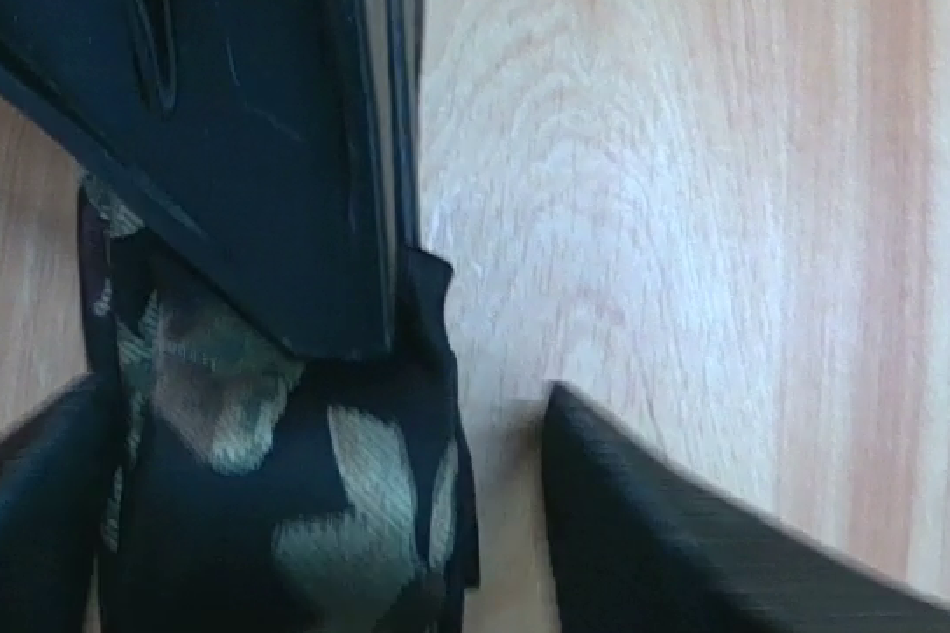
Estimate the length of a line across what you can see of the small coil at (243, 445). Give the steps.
Actual span ≈ 3.6 cm
Endpoints: (125, 450), (462, 437)
Span in the image = √((462 − 125)² + (450 − 437)²) = 337 px
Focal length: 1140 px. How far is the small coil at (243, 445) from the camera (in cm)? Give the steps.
Depth = focal length × actual span ÷ span in the image = 1140 × 3.6 ÷ 337 = 12.2 cm
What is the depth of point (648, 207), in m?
0.160
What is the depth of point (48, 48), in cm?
11.4
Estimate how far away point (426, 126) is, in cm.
16.2
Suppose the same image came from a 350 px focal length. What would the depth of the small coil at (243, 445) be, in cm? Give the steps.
Depth = focal length × actual span ÷ span in the image = 350 × 3.6 ÷ 337 = 3.7 cm
